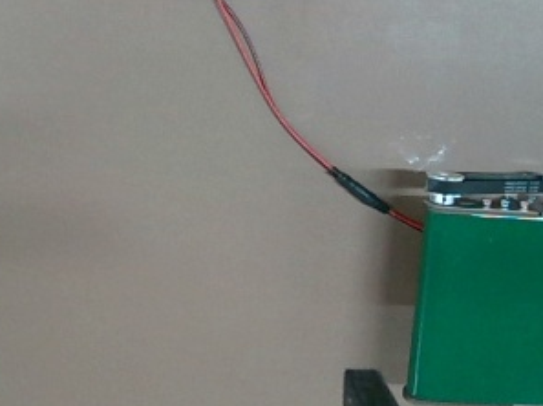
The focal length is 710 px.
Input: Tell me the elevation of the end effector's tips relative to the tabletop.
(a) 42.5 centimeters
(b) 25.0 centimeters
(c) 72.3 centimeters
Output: (a) 42.5 centimeters
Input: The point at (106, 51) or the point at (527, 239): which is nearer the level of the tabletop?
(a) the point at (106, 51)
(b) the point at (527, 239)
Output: (a) the point at (106, 51)
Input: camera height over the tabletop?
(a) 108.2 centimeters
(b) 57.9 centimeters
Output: (b) 57.9 centimeters
